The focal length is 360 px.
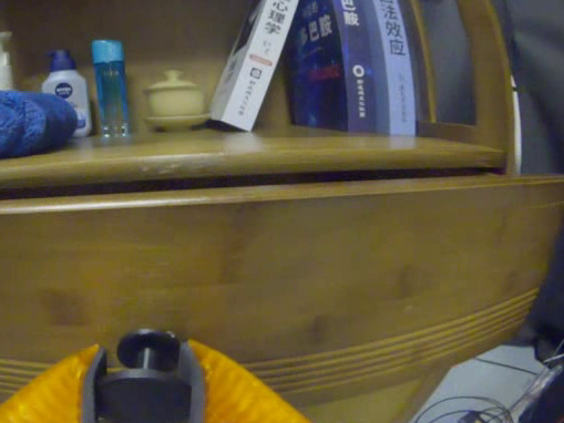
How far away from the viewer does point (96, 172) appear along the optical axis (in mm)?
167

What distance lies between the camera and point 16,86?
40.5 centimetres

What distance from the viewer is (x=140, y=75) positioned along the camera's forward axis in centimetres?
46.6

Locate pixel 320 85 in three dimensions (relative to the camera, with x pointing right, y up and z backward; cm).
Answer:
(5.5, 16.6, -40.7)

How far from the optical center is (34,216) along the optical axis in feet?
0.37

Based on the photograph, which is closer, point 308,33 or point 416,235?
point 416,235

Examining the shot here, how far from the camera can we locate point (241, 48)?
1.332ft

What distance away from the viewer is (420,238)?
170 mm

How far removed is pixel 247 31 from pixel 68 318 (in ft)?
1.36

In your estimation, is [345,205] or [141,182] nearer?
[345,205]

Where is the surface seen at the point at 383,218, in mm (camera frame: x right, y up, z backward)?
(47, -3, -159)

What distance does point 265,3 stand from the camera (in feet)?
1.10

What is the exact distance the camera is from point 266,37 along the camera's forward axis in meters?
0.34

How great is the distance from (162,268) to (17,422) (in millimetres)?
86

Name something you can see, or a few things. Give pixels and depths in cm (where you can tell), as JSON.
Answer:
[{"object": "worktop", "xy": [204, 157], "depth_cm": 18.4}, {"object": "dark round drawer knob", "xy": [145, 351]}]

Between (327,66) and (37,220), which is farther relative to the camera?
(327,66)

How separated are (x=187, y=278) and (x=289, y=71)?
17.21 inches

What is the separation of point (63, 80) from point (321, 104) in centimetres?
32.3
